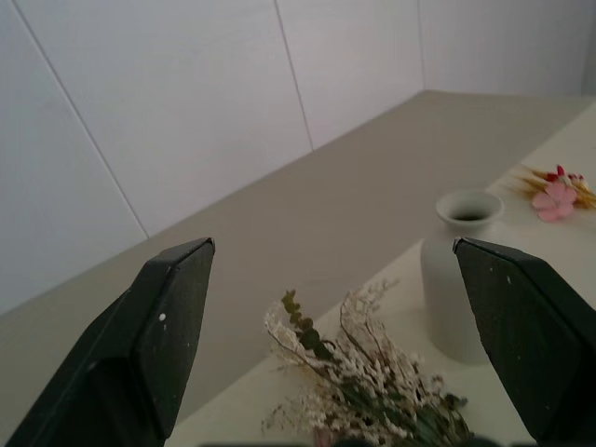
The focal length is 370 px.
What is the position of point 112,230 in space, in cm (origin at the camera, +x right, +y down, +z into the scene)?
(-31.3, 0.6, 61.0)

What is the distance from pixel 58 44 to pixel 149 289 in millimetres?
573

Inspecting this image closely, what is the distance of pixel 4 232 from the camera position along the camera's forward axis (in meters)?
0.523

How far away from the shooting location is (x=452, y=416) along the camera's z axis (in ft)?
0.847

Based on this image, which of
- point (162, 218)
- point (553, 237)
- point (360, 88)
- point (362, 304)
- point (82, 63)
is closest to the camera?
point (362, 304)

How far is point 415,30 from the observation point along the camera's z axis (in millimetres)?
875

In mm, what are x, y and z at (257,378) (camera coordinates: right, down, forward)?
(-40, 149, 357)

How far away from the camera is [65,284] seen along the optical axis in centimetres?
60.7

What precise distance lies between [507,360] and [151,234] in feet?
2.136

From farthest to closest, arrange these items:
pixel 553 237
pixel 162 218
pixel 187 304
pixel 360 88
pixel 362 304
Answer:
pixel 360 88 > pixel 162 218 > pixel 553 237 > pixel 362 304 > pixel 187 304

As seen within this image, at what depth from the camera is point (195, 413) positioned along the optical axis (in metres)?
0.344

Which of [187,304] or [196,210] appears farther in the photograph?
[196,210]

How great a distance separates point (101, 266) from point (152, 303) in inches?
25.38

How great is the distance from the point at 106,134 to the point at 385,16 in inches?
25.17

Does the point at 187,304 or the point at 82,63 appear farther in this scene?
the point at 82,63

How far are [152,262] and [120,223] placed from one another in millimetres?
599

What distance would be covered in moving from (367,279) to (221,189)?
0.378 meters

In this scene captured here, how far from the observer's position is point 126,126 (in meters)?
0.569

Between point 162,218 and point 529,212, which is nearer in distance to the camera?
point 529,212

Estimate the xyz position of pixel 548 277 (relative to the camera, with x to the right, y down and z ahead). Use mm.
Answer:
(50, 10, 72)

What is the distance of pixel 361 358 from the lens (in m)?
0.275

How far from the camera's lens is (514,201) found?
1.579 ft

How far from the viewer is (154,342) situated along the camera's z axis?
64 mm
